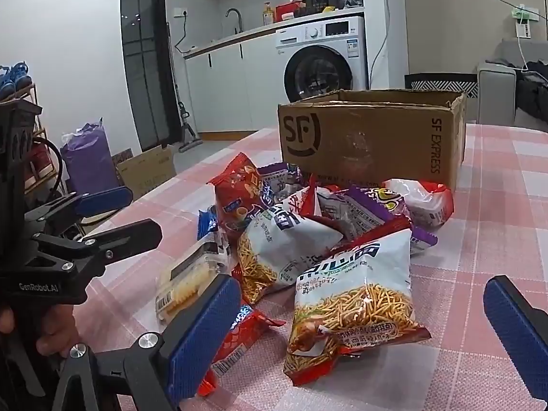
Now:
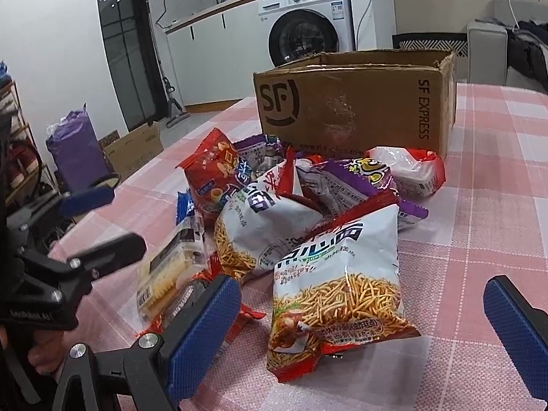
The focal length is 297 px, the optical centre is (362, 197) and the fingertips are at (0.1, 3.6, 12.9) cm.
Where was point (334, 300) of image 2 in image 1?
[354, 306]
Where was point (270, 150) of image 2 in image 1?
[291, 178]
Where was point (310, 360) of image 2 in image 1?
[326, 363]
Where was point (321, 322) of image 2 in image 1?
[341, 326]
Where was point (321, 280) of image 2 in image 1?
[342, 289]
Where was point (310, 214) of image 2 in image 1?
[332, 234]
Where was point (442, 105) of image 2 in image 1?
[453, 143]
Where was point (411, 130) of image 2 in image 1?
[423, 165]
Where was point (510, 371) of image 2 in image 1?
[512, 380]
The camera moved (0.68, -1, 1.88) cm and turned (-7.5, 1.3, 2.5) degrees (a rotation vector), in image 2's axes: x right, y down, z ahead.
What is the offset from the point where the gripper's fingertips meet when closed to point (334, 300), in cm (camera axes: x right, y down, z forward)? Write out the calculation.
Match in image 1: (354, 306)
Lens distortion: small
With the camera's turn undone = (354, 306) rotated by (7.5, -1.3, -2.5) degrees = (351, 264)
Shift in y = 264 − 300 = -36 px
Pixels from centre = 264 − 197 = 67 px
Depth = (focal length × move down − pixels from centre × move ahead) / shift = (297 × (-1) − 67 × 1.88) / (-36) = (-297 − 125.96) / (-36) = -422.96 / (-36) = 11.7 cm
Right of the camera ≈ -1.2 cm
Down from the camera ≈ 4.3 cm
From the fingertips = (right, down, depth) − fingertips = (-1.2, 4.3, 11.7) − (0.1, 3.6, 12.9) = (-1.3, 0.7, -1.2) cm
Would the fingertips close on that exact spot? yes
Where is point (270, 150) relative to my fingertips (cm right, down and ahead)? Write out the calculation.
Match in image 1: (291, 178)
Lens distortion: too large to triangulate
Depth ≈ 27.4 cm
Right of the camera ≈ -8.8 cm
Down from the camera ≈ -4.5 cm
From the fingertips = (right, down, depth) − fingertips = (-8.8, -4.5, 27.4) − (0.1, 3.6, 12.9) = (-8.9, -8.1, 14.5) cm
Would the fingertips close on that exact spot? no
